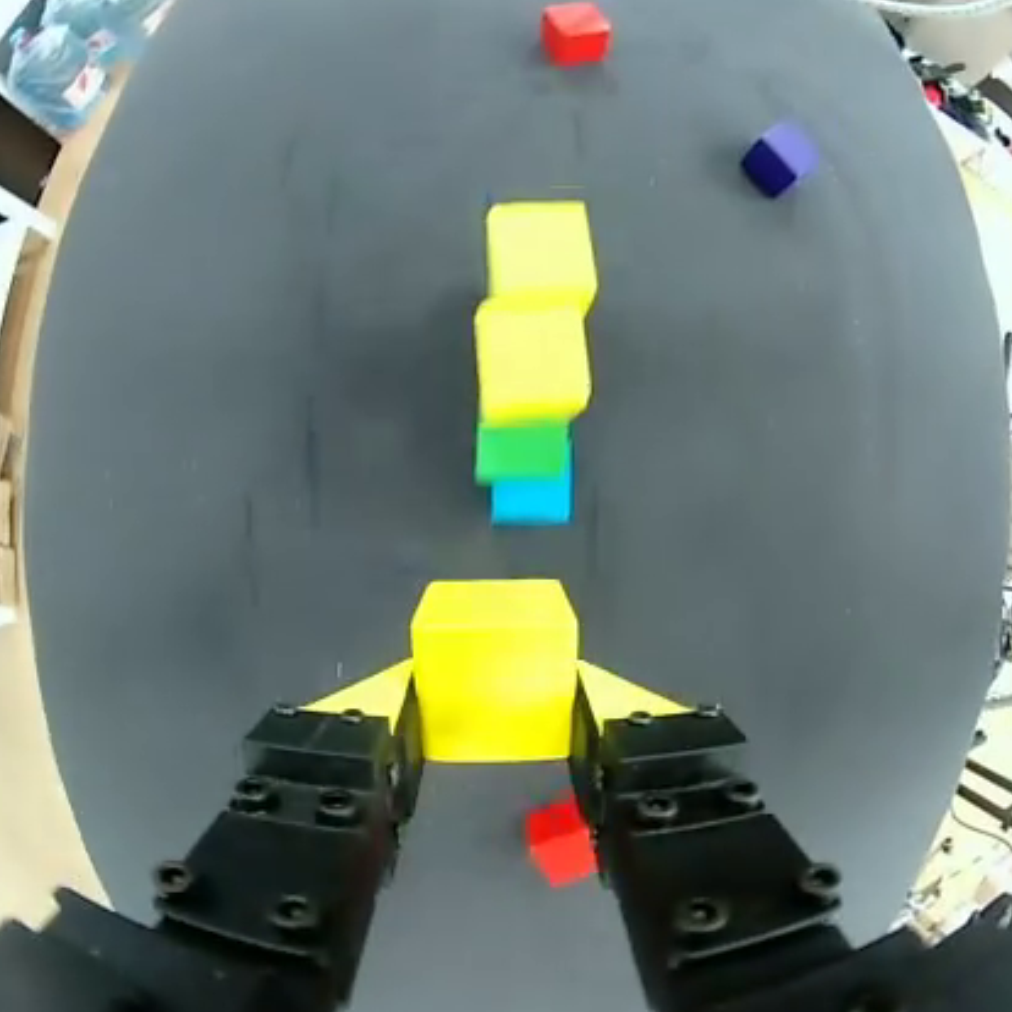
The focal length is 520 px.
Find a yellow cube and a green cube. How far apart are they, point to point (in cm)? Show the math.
Yellow cube: at (539, 240), depth: about 14.4 cm
Green cube: at (512, 451), depth: about 17.2 cm
Offset across the image: about 6.3 cm
Depth offset = 17.2 - 14.4 = 2.8 cm
Total distance = sqrt(offset across the image^2 + depth offset^2) = sqrt(6.3^2 + 2.8^2) = 6.9 cm
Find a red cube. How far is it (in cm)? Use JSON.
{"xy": [556, 829], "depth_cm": 20.2}
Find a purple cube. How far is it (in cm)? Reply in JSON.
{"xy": [783, 155], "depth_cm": 20.6}
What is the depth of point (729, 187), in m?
0.237
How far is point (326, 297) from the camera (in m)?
0.235
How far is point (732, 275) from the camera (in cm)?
23.5
